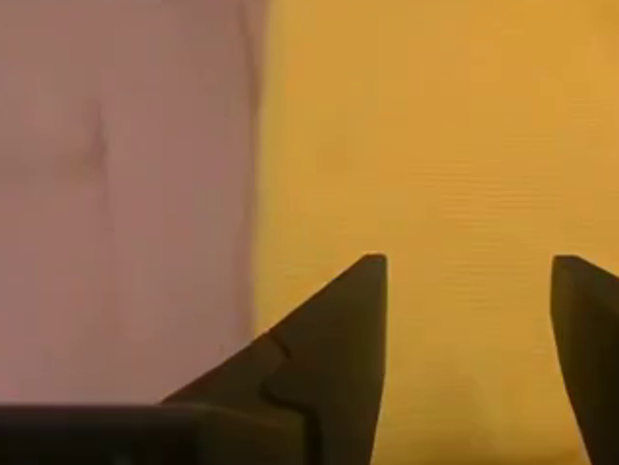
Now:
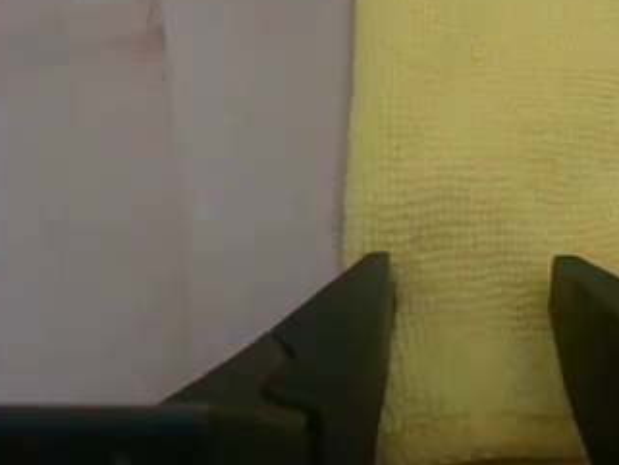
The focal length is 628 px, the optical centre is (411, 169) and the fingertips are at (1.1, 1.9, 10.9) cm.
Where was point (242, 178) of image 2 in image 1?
[162, 265]
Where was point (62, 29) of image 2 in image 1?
[28, 150]
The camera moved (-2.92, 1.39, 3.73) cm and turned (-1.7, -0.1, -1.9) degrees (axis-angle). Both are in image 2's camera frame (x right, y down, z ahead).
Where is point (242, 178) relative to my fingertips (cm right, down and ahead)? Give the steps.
Match in image 1: (162, 265)
Lens distortion: small
Corrected for the turn = (162, 265) rotated by (1.7, 0.1, 1.9) degrees = (162, 238)
Disparity in x = 162 − 242 = -80 px
Pixels from centre = 162 − 411 = -249 px
Depth = (focal length × move right − pixels from centre × move ahead) ÷ disparity = (628 × (-2.92) − (-249) × 3.73) ÷ (-80) = (-1833.76 − (-928.77)) ÷ (-80) = -904.99 ÷ (-80) = 11.3 cm
Right of the camera = (x − centre x) × depth ÷ focal length = (242 − 411) × 11.3 ÷ 628 = -3.0 cm
Down from the camera = (y − centre y) × depth ÷ focal length = (178 − 169) × 11.3 ÷ 628 = 0.2 cm
Offset = (right, down, depth) − fingertips = (-3.0, 0.2, 11.3) − (1.1, 1.9, 10.9) = (-4.1, -1.7, 0.4) cm
If I closed now, would that point be between the fingertips? maybe
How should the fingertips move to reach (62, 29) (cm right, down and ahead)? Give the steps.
Match in image 1: (28, 150)
Lens distortion: small
Corrected for the turn = (28, 150) rotated by (1.7, 0.1, 1.9) degrees = (30, 119)
Disparity in y = 119 − 29 = 90 px
Pixels from centre = 119 − 169 = -50 px
Depth = (focal length × move down − pixels from centre × move ahead) ÷ disparity = (628 × 1.39 − (-50) × 3.73) ÷ 90 = (872.92 − (-186.5)) ÷ 90 = 1059.42 ÷ 90 = 11.8 cm
Right of the camera = (x − centre x) × depth ÷ focal length = (62 − 411) × 11.8 ÷ 628 = -6.6 cm
Down from the camera = (y − centre y) × depth ÷ focal length = (29 − 169) × 11.8 ÷ 628 = -2.6 cm
Offset = (right, down, depth) − fingertips = (-6.6, -2.6, 11.8) − (1.1, 1.9, 10.9) = (-7.7, -4.5, 0.9) cm
If I closed now, would that point be between the fingertips? no
